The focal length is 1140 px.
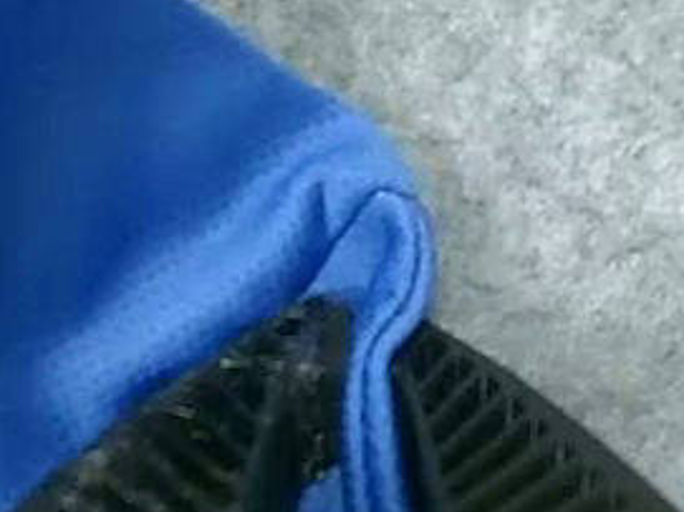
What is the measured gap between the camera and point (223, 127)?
13.4cm

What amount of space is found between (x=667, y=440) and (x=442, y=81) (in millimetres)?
54

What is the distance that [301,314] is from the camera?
12.9cm

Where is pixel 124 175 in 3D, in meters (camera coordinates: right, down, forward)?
(-0.025, -0.009, 0.135)

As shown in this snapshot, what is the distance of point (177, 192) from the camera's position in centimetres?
13.6

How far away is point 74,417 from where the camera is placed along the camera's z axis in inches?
5.40

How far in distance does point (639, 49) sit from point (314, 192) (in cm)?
4.4

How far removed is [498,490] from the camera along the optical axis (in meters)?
0.103

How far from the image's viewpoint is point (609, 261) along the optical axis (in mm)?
142

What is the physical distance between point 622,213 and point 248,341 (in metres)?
0.050

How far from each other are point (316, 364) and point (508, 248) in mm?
34

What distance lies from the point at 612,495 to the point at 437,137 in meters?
0.055

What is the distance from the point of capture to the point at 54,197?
0.135m

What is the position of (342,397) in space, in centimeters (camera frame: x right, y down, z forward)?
(0.0, 1.5, 12.4)

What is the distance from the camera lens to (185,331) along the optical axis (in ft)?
0.441

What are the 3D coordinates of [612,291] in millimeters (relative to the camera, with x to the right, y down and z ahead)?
(34, 5, 143)

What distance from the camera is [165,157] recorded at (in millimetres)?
135

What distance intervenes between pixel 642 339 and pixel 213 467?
0.203ft
